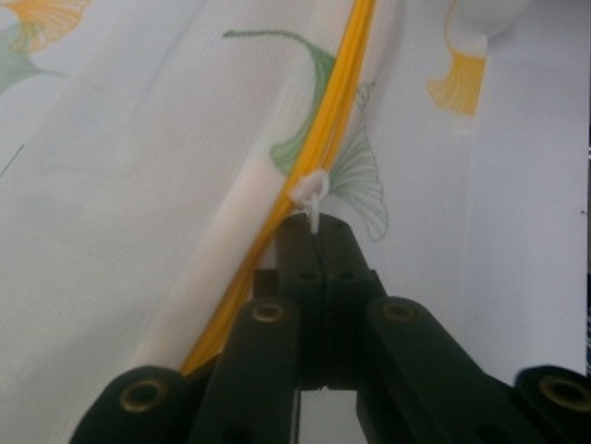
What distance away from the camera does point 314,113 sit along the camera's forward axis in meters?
0.152

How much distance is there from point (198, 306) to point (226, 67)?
10.5cm

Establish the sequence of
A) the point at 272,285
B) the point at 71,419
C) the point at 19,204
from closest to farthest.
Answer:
the point at 272,285 → the point at 71,419 → the point at 19,204

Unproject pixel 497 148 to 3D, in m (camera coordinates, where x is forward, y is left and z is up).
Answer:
(0.180, -0.088, 0.032)

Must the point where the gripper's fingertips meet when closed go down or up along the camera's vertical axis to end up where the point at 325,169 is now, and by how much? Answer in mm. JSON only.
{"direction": "up", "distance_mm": 26}

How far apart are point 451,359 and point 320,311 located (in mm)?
27

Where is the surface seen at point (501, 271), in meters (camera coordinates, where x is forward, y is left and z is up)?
(0.156, -0.077, -0.019)

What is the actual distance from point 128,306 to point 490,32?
214 mm

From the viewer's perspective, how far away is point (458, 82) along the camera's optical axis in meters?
0.192

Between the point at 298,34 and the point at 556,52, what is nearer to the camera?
the point at 298,34

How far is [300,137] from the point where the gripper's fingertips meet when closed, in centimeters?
4.9

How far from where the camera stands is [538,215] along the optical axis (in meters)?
0.169

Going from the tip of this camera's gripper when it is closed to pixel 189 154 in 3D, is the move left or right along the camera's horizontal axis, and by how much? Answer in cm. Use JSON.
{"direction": "left", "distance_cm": 4.1}

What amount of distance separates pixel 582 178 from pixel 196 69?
17.3 centimetres

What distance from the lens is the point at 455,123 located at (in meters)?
0.181

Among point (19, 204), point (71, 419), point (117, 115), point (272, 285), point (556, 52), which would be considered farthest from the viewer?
point (556, 52)

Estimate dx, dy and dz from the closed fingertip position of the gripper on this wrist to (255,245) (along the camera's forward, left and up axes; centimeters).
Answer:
(0.4, 1.4, 0.1)

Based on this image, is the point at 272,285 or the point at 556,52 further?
the point at 556,52

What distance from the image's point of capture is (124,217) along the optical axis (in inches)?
5.41

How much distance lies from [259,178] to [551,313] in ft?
0.387

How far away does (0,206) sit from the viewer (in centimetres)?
13.4

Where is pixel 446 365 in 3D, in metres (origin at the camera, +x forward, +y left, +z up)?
(0.057, -0.021, -0.020)

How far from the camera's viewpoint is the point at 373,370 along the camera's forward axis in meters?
0.067

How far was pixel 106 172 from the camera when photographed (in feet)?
0.474

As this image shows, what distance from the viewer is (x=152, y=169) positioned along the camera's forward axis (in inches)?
5.63

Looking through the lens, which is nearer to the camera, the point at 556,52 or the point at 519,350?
the point at 519,350
